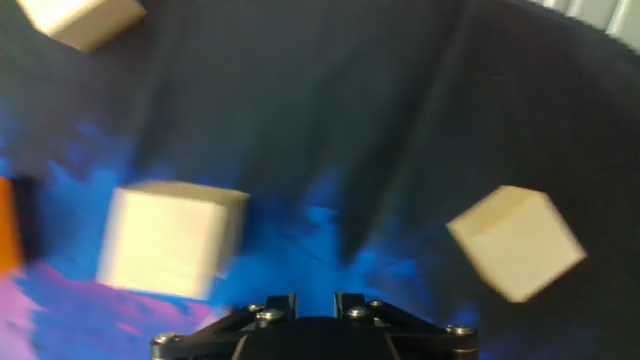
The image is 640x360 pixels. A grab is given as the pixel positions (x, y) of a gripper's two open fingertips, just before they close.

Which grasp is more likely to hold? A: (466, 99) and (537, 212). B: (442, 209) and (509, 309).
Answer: B

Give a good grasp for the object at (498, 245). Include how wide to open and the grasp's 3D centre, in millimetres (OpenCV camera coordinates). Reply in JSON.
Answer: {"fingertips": [[439, 249], [572, 228]], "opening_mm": 86, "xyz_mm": [117, 40, 290]}

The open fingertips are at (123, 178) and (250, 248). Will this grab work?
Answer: Yes

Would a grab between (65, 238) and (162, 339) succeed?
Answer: No

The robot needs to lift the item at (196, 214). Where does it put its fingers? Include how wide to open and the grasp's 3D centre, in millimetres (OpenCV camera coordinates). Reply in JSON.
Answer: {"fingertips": [[174, 165], [185, 302]], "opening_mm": 82, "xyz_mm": [-85, 35, 270]}

